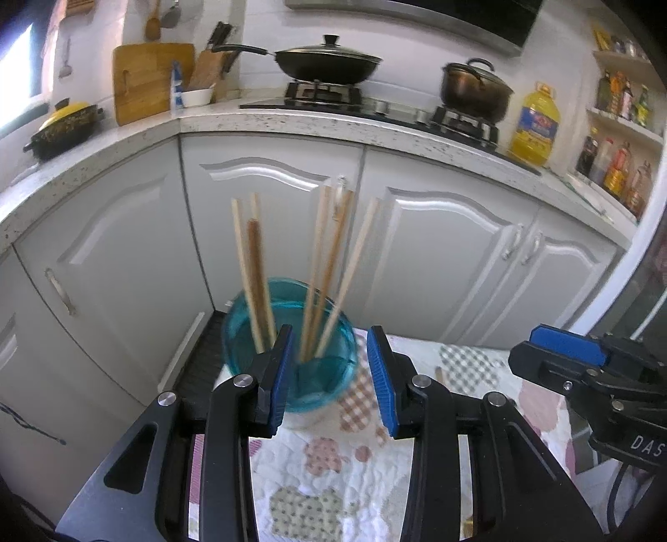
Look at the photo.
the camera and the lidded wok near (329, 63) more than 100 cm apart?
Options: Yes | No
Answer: No
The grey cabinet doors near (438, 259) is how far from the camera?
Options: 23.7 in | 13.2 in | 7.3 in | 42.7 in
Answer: 23.7 in
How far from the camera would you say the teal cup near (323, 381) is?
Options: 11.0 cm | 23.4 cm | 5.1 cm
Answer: 23.4 cm
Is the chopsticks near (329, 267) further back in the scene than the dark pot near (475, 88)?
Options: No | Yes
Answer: No
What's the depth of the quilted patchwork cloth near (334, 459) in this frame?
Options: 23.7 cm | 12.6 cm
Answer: 23.7 cm
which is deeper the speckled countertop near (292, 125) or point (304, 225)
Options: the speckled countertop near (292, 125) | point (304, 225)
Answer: point (304, 225)
